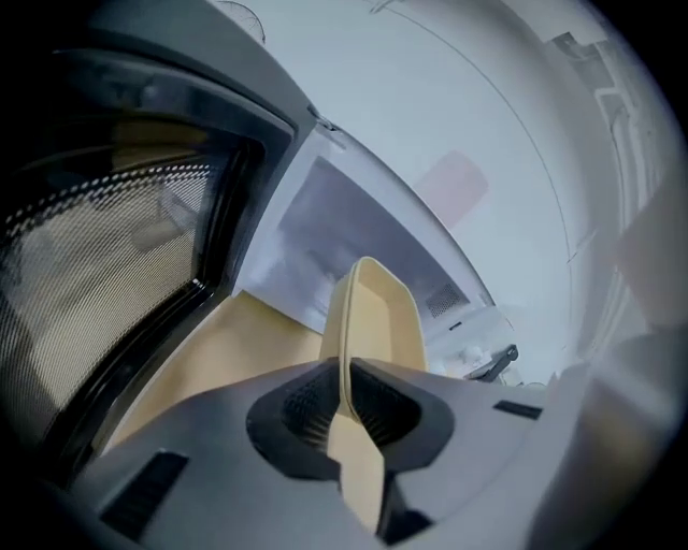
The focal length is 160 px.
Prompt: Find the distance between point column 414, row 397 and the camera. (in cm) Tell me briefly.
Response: Relative to the camera, point column 414, row 397 sits at a depth of 5.6 centimetres.

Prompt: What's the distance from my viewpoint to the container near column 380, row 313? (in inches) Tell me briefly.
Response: The container near column 380, row 313 is at a depth of 8.0 inches.

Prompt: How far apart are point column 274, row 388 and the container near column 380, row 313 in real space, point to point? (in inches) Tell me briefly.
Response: Between point column 274, row 388 and the container near column 380, row 313, the distance is 6.3 inches.

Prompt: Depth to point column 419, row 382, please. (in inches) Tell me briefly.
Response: Point column 419, row 382 appears at a camera distance of 2.6 inches.

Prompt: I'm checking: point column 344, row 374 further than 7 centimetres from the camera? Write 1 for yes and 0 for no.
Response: 1

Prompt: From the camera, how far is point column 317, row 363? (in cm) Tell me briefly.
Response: Point column 317, row 363 lies at roughly 9.6 centimetres from the camera.

